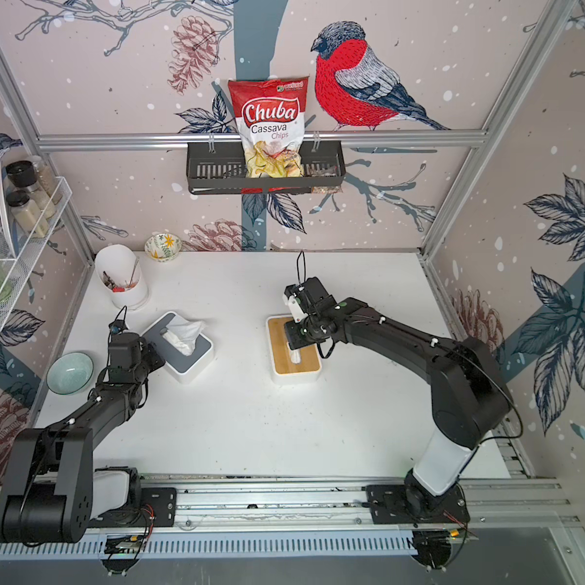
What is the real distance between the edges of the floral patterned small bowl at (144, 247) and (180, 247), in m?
0.121
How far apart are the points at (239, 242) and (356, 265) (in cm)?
40.6
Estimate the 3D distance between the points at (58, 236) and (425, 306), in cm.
115.1
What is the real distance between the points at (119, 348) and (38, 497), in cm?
29.7
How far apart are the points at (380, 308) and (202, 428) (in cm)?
62.5
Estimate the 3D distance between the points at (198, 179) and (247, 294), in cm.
38.0
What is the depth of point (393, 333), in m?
0.583
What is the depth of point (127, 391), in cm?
65.1
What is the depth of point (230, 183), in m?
0.916
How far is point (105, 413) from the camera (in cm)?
56.4
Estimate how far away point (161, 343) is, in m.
0.944
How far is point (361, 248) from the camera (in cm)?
127.3
